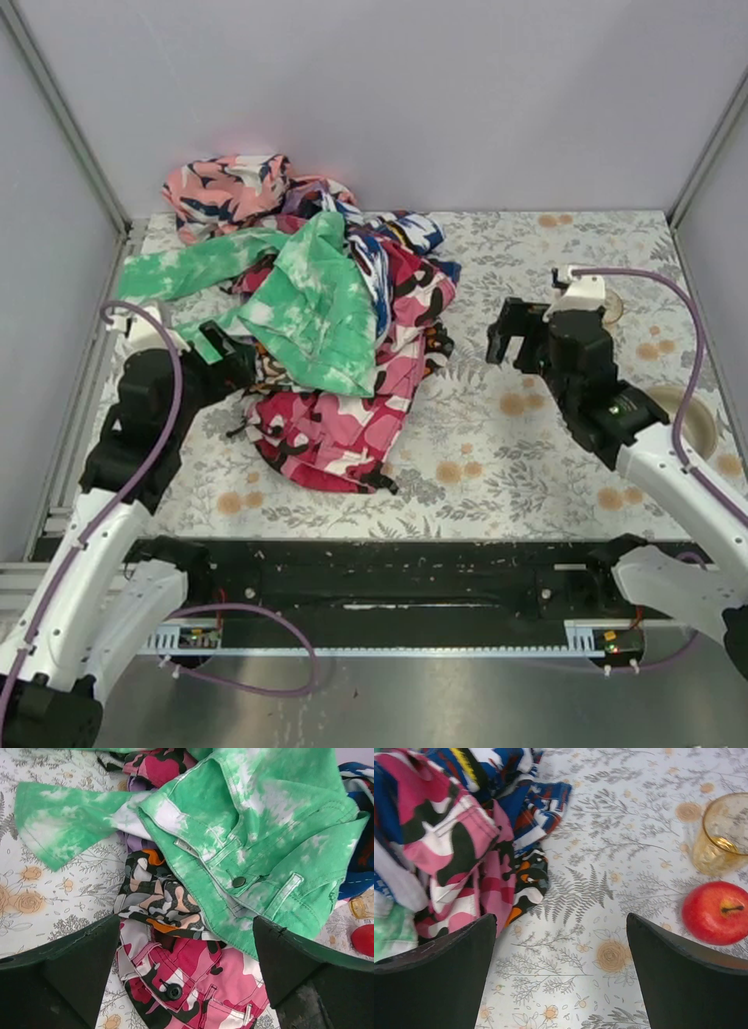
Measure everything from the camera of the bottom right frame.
- What's the camera's distance to pixel column 418, row 796? Answer in cm.
- 22.7cm
- the depth at the apple near column 716, row 912? Answer in cm.
- 25.7cm
- What is the distance between the camera and pixel column 706, row 952? Answer in cm.
- 8.4cm
- the depth at pixel column 508, row 820? Answer in cm.
- 35.2cm
- For pixel column 578, row 913 and pixel column 713, row 1019, how much farther from the camera is the first? Answer in cm.
- 29.3cm
- Identify whichever of pixel column 657, row 797 and pixel column 653, row 949 lies farther from the camera.
- Pixel column 657, row 797
- Kindly provide the distance between the apple near column 716, row 912 and pixel column 418, row 796. Answer in cm.
- 34.2cm
